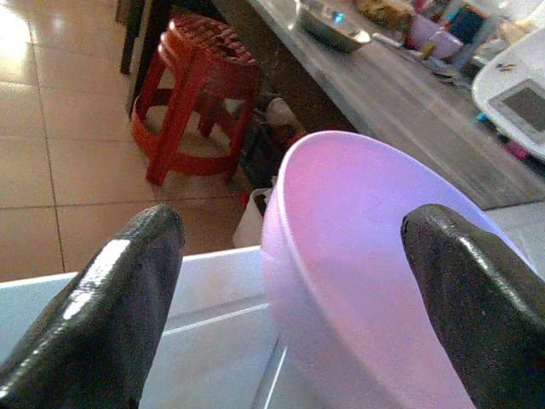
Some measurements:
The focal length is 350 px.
<question>How do the spot at <456, 304> and the spot at <534, 228> compare, which is closer to the camera?
A: the spot at <456, 304>
B: the spot at <534, 228></question>
<answer>A</answer>
<question>What's the range from the camera to the spot at <254, 351>?
A: 0.068 metres
B: 0.143 metres
C: 0.098 metres
D: 0.209 metres</question>
<answer>B</answer>
<question>The spot at <256, 204>: how much farther than the spot at <498, 127>?
A: 0.166 metres
B: 0.316 metres
C: 1.141 metres
D: 0.600 metres</question>
<answer>B</answer>
<question>distance camera the spot at <231, 259>
A: 0.232 metres
B: 0.459 metres
C: 0.164 metres
D: 0.326 metres</question>
<answer>C</answer>
<question>Could you tell me how far apart the spot at <456, 304> and the spot at <534, 228> really are?
A: 0.433 metres
B: 0.092 metres
C: 0.200 metres
D: 0.042 metres</question>
<answer>A</answer>
<question>please estimate depth for the spot at <451, 224>
A: 0.082 metres
B: 0.328 metres
C: 0.657 metres
D: 0.164 metres</question>
<answer>A</answer>
